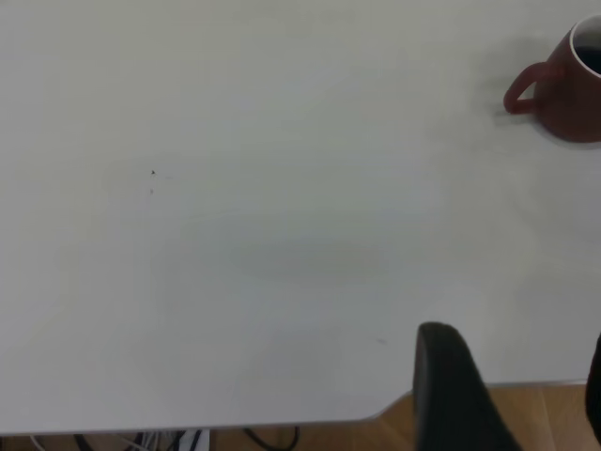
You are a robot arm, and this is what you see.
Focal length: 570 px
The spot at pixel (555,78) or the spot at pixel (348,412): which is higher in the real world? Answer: The spot at pixel (555,78).
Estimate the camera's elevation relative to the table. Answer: 18.3 inches.
